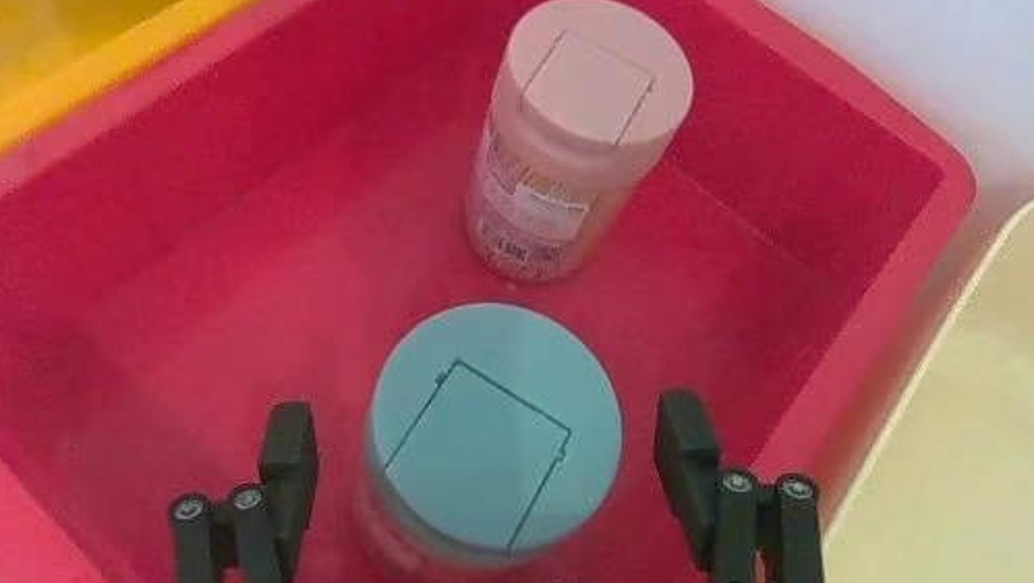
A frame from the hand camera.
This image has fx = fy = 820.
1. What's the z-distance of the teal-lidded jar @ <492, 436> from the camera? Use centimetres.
15.5 centimetres
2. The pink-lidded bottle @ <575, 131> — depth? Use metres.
0.199 metres
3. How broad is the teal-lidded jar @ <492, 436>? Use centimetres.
5.0 centimetres
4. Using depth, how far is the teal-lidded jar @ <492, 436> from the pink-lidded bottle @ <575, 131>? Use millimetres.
81 millimetres
